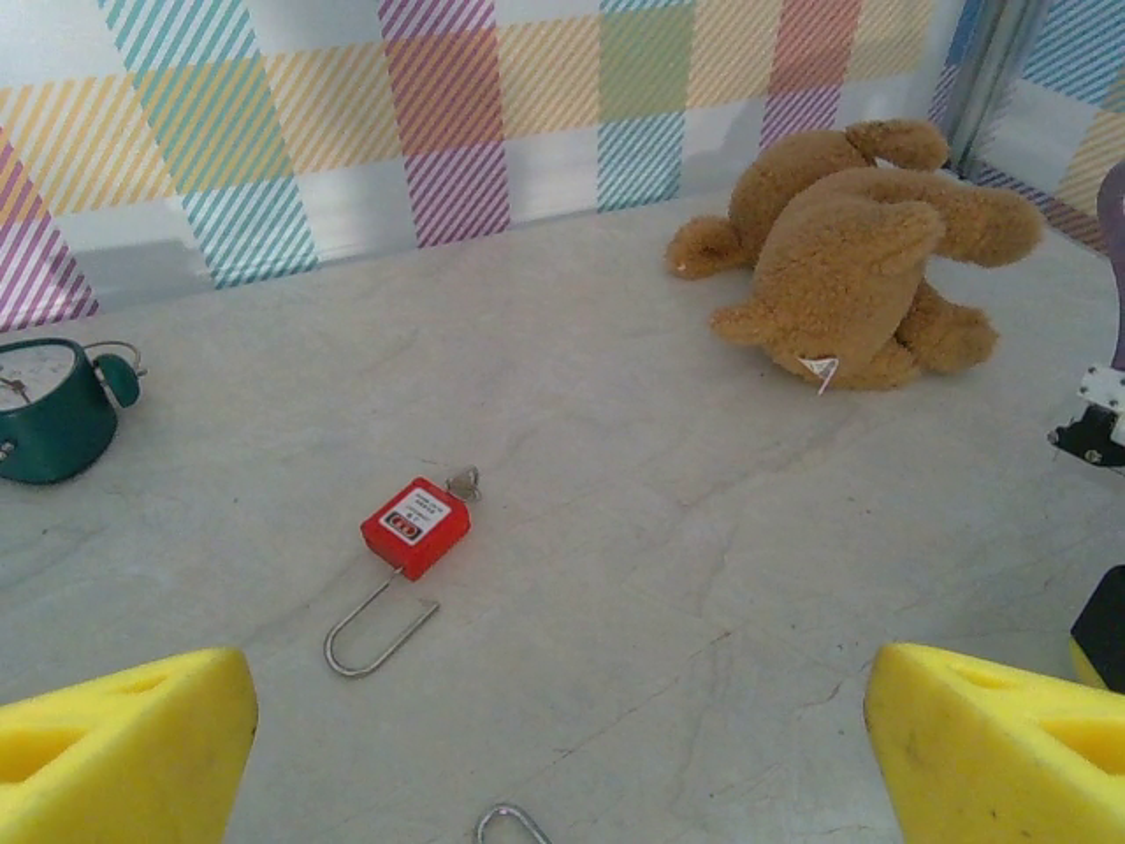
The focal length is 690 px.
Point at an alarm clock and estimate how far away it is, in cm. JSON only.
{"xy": [57, 408], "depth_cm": 39.8}
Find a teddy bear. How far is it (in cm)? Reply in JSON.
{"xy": [837, 229], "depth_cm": 40.8}
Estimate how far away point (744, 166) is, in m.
0.694
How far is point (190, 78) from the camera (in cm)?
48.0
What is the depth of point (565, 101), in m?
0.586
